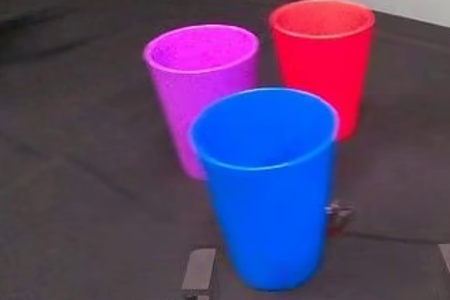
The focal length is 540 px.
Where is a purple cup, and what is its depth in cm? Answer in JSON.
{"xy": [216, 51], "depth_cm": 34.1}
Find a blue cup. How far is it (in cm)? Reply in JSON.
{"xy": [262, 142], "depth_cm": 27.0}
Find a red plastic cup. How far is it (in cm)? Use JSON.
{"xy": [312, 40], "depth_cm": 31.2}
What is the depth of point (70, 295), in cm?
25.9
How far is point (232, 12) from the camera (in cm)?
57.2
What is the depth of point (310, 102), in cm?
25.4
